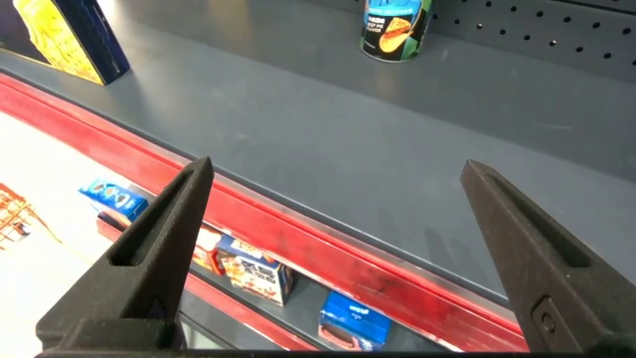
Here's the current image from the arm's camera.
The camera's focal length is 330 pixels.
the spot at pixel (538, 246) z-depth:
8 centimeters
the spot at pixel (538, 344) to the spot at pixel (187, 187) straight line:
11 centimeters
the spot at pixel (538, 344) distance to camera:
8 centimeters
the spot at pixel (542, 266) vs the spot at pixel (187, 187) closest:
the spot at pixel (542, 266)
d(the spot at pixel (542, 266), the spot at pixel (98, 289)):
10 centimeters
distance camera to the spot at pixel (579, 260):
8 centimeters
